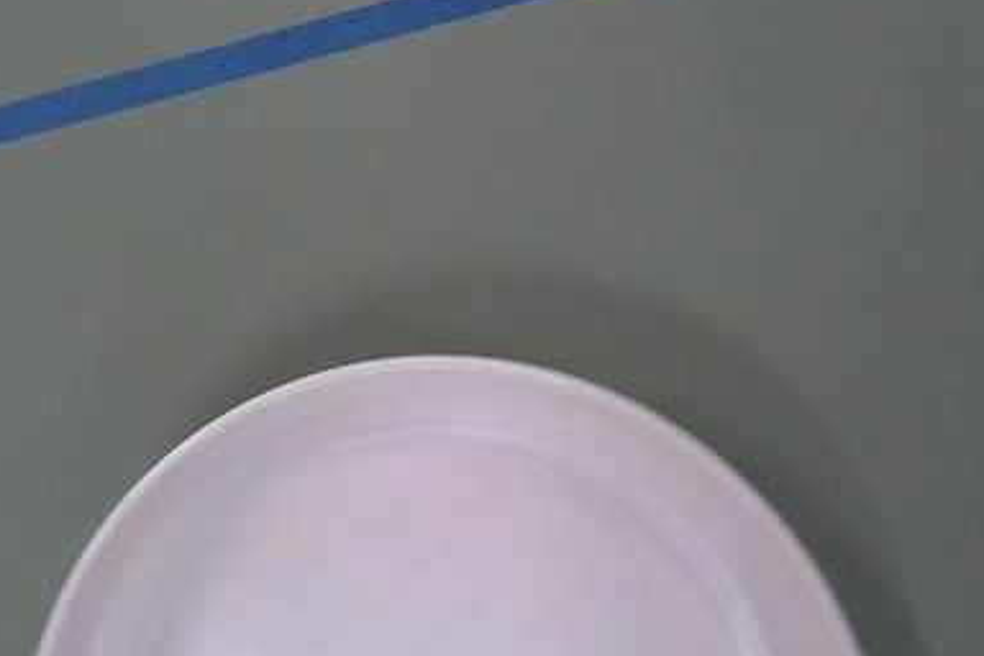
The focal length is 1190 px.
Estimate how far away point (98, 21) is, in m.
0.32
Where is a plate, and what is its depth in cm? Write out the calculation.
Pixel: (416, 567)
Endpoints: (75, 570), (816, 570)
Size in the image = 816 - 75 = 741 px
True size ≈ 17.6 cm
Depth = focal length · true size / size in the image = 1190 · 17.6 / 741 = 28.3 cm
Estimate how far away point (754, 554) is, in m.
0.29
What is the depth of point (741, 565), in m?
0.29
